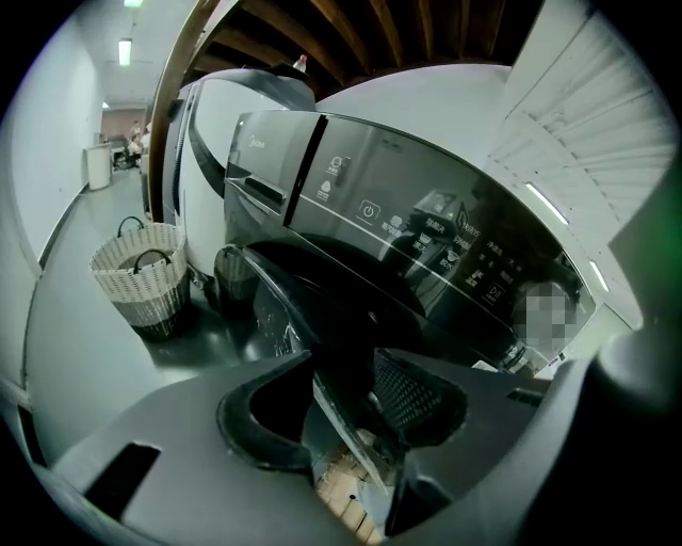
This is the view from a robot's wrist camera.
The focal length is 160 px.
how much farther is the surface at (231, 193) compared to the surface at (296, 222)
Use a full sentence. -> From the camera, the surface at (231, 193) is more distant than the surface at (296, 222) by 59 mm.
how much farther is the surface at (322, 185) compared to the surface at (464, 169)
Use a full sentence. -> From the camera, the surface at (322, 185) is more distant than the surface at (464, 169) by 56 mm.
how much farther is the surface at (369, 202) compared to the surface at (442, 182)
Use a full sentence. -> From the camera, the surface at (369, 202) is more distant than the surface at (442, 182) by 31 mm.
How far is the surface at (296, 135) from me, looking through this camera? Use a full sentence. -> From where the picture was taken, the surface at (296, 135) is about 140 mm away.
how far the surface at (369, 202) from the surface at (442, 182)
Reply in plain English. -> Straight-line distance, the surface at (369, 202) to the surface at (442, 182): 64 mm.
